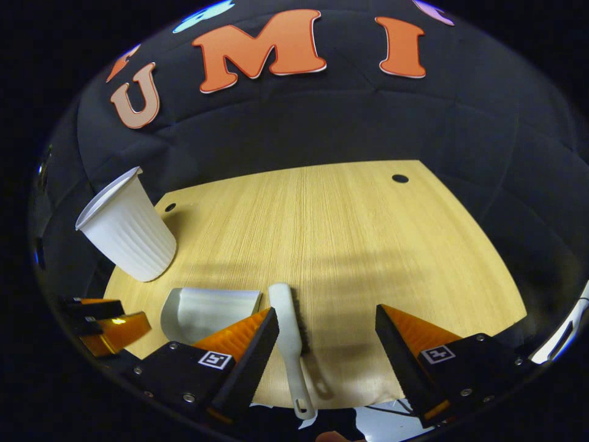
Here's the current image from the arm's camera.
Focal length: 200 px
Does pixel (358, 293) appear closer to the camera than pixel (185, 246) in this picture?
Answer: Yes
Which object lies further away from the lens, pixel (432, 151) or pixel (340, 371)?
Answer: That would be pixel (432, 151).
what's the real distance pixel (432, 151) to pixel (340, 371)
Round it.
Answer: roughly 62 cm
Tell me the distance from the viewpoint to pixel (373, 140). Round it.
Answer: Its depth is about 45 cm.
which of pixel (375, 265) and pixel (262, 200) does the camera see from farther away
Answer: The farther one is pixel (262, 200).
